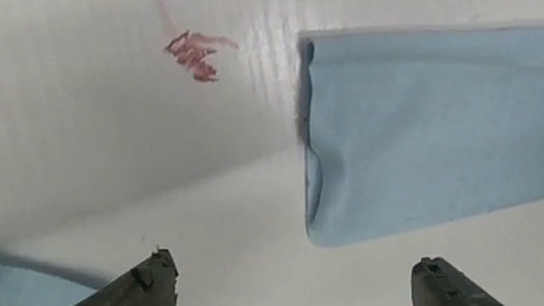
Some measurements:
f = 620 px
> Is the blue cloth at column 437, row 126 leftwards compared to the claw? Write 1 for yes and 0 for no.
0
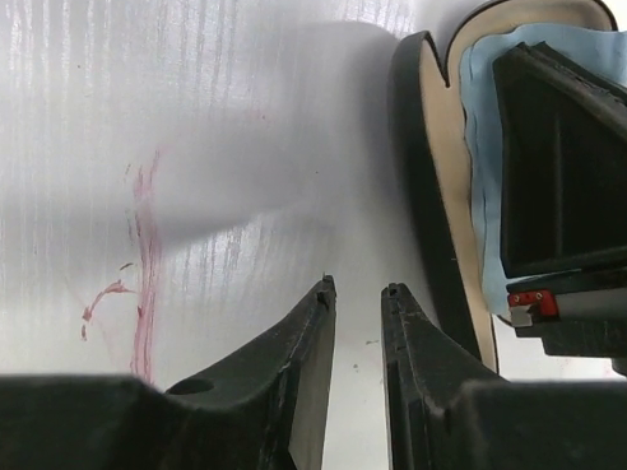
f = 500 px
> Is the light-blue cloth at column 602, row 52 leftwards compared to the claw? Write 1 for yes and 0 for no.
0
